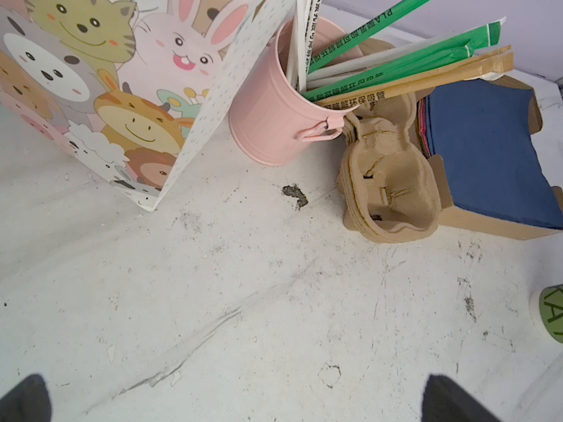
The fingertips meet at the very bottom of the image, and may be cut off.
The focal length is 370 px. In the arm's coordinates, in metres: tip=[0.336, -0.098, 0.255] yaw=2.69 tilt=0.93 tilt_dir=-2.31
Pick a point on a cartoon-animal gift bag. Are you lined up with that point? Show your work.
Cartoon-animal gift bag: at (75, 3)
Going straight down, the gripper lands at: (131, 375)
Error right in the image ≈ -0.060 m
Error up in the image ≈ 0.139 m
Image right, in the arm's axes = (cos(yaw), sin(yaw)) = (cos(2.69), sin(2.69)) = (-0.900, 0.436)
Image up, in the arm's axes = (-sin(yaw), cos(yaw)) = (-0.436, -0.900)
Move = error right × image right + error up × image up = -0.060 × (-0.900, 0.436) + 0.139 × (-0.436, -0.900) = (-0.007, -0.151) m
Goal = tip + move = (0.336, -0.098) + (-0.007, -0.151) = (0.329, -0.249) m
Distance to move = √((-0.007)² + (-0.151)²) = 0.151 m
Lined up (within 0.02 m)? 0.151 ≥ 0.02, so no
